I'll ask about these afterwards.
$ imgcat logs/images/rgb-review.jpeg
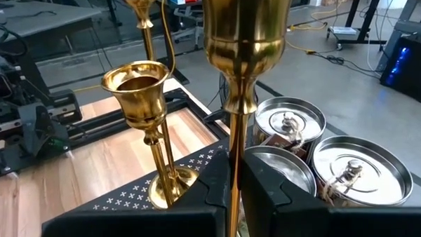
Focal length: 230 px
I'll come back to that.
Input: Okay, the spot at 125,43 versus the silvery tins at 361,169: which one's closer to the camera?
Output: the silvery tins at 361,169
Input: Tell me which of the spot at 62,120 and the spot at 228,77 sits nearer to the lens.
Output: the spot at 228,77
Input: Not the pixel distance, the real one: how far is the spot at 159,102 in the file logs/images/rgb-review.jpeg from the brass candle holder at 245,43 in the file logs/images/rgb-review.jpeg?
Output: about 62mm
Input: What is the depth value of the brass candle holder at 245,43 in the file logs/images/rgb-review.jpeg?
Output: about 75mm
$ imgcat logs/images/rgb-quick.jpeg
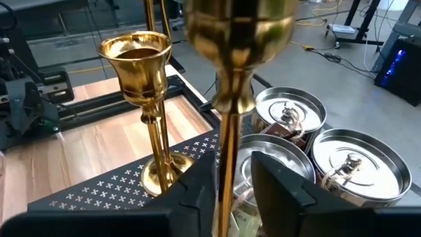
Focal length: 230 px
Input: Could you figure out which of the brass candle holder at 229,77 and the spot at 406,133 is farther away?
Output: the spot at 406,133
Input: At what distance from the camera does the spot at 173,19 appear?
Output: about 3119mm
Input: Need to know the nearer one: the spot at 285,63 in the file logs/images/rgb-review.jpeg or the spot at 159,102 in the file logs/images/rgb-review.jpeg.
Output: the spot at 159,102 in the file logs/images/rgb-review.jpeg
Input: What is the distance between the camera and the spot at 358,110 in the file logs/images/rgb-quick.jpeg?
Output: about 1925mm
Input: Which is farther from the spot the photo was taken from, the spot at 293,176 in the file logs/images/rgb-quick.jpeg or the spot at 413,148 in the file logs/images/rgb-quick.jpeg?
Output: the spot at 413,148 in the file logs/images/rgb-quick.jpeg
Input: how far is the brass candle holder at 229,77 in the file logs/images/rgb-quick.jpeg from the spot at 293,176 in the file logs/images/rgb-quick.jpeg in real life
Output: about 39mm
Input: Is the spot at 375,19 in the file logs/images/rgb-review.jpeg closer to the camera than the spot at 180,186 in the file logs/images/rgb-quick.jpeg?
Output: no
